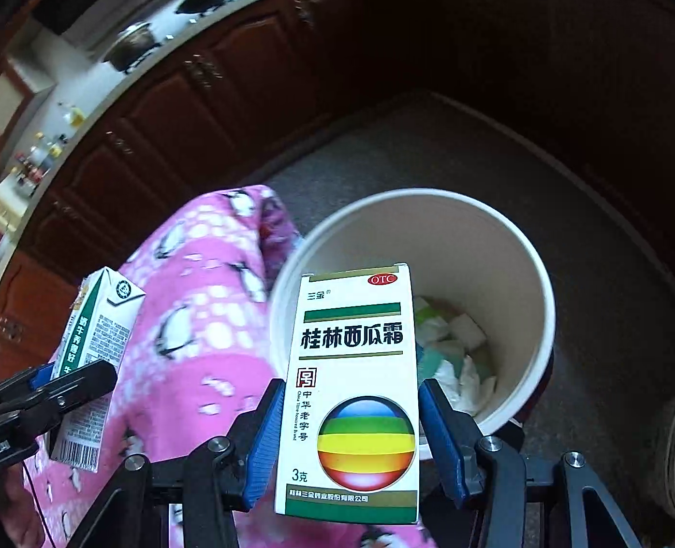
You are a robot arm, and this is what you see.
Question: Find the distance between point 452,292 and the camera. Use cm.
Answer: Its depth is about 42.2 cm.

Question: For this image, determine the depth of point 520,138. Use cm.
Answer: Looks like 83.3 cm.

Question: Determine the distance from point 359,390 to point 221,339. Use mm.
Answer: I'd say 147 mm.

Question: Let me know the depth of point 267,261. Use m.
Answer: It's about 0.479 m away.

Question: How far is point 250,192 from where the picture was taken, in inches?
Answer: 15.2 in, roughly.

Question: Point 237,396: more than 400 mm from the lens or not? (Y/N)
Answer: N

